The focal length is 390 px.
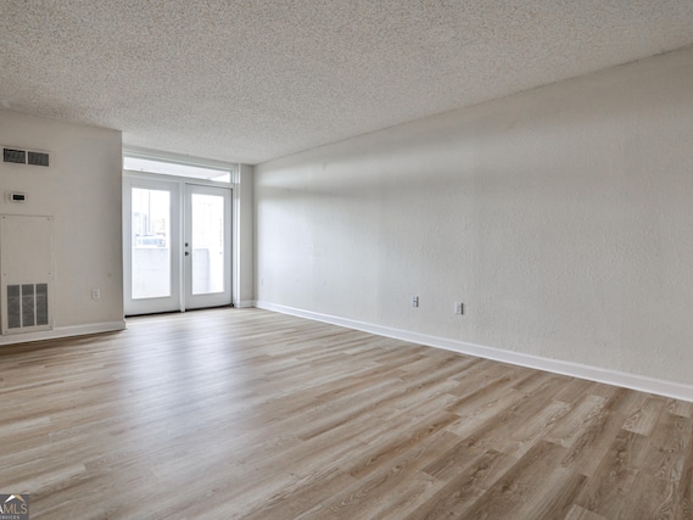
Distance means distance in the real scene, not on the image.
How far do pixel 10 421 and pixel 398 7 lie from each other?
350 centimetres

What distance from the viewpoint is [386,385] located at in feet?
10.1

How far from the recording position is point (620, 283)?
10.3 feet

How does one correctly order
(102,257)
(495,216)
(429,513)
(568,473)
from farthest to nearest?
(102,257) > (495,216) > (568,473) > (429,513)

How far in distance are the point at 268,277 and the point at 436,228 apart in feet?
11.4

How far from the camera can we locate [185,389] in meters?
2.95

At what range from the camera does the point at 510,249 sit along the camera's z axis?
3.73m

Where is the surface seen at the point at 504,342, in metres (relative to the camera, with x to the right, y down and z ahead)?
(1.53, 0.80, 3.78)

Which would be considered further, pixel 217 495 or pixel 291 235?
pixel 291 235

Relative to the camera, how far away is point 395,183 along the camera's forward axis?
15.5ft

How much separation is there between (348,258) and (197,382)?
9.01 ft

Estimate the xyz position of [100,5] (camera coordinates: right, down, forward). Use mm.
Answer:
(-1504, -1555, 2347)

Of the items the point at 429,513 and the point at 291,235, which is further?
the point at 291,235

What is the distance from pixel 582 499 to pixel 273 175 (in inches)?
234

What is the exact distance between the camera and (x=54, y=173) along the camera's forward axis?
451cm

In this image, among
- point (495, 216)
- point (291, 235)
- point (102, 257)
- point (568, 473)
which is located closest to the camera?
point (568, 473)

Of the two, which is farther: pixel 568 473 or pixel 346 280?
pixel 346 280

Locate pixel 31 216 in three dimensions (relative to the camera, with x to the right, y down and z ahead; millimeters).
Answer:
(-3583, -498, 4351)

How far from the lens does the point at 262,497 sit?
169cm

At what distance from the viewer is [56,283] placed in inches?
179

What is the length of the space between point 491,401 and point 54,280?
4858mm

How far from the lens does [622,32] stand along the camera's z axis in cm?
267

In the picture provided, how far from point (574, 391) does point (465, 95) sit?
2.78 metres
